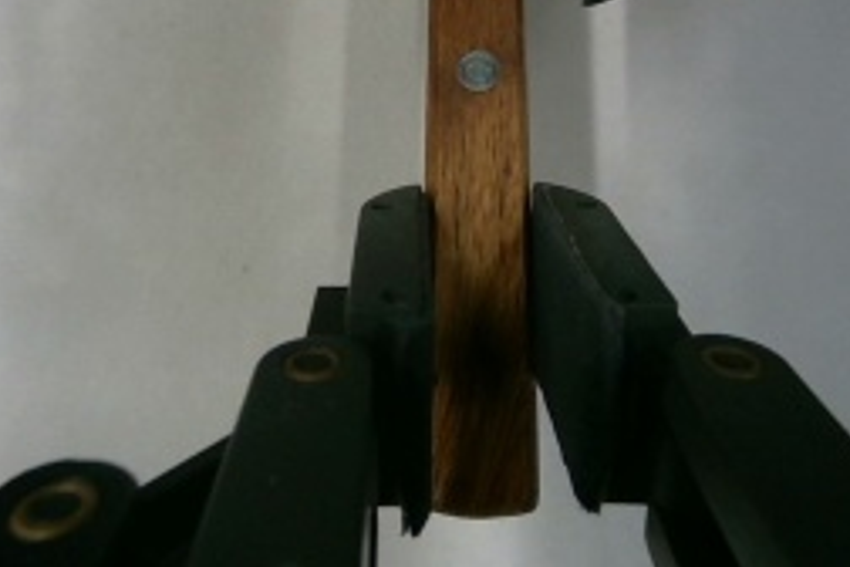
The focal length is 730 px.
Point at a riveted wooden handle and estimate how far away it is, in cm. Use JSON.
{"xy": [480, 113], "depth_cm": 8.7}
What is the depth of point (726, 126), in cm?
14.1
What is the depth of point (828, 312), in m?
0.135
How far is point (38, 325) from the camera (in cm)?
16.0
